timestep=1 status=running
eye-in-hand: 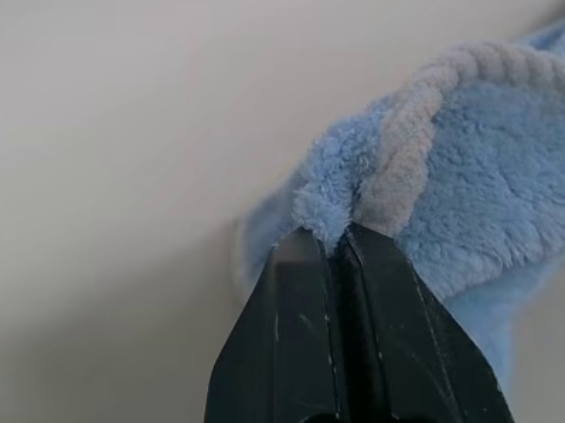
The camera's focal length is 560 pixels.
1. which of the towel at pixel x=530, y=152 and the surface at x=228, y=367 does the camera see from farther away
the towel at pixel x=530, y=152
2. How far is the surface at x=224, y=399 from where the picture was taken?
about 6.2 cm
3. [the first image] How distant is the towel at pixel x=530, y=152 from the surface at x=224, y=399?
about 8.4 cm
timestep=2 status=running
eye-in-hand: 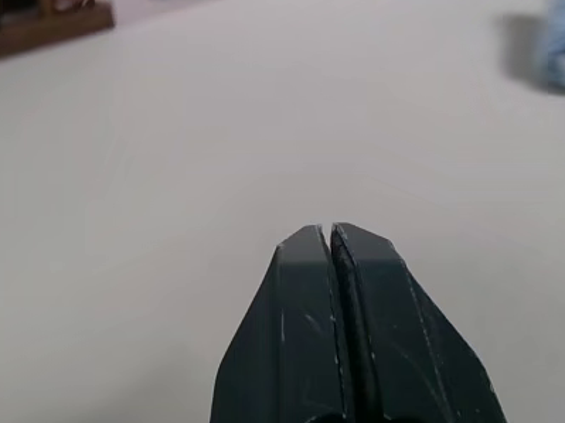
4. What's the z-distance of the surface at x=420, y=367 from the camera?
about 6.3 cm
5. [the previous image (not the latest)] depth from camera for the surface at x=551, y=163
about 11.6 cm
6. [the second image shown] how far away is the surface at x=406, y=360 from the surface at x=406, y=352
about 0.1 cm
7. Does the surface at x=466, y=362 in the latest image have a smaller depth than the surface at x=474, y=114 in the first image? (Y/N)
Y
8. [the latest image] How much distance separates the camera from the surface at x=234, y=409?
about 6.1 cm
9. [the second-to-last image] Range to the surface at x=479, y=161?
about 11.2 cm
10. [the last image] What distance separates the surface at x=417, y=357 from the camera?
about 6.4 cm
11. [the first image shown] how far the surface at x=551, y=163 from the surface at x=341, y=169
about 5.1 cm
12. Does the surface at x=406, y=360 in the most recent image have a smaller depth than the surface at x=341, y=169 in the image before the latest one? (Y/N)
Y
